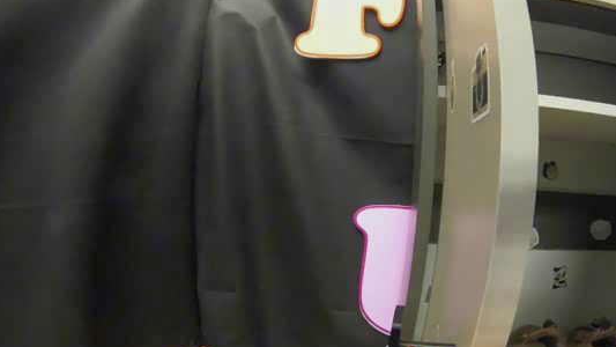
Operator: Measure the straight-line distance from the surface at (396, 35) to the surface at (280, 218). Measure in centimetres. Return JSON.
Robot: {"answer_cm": 43.9}
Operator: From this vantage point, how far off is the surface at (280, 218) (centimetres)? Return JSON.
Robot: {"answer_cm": 66.5}
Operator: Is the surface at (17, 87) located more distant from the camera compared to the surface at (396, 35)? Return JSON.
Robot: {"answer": false}
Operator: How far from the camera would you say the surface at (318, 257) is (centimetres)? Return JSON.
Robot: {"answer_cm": 64.5}
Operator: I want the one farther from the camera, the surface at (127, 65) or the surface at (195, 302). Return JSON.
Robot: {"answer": "surface at (195, 302)"}
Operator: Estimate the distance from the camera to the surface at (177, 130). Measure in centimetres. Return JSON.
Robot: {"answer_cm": 63.1}
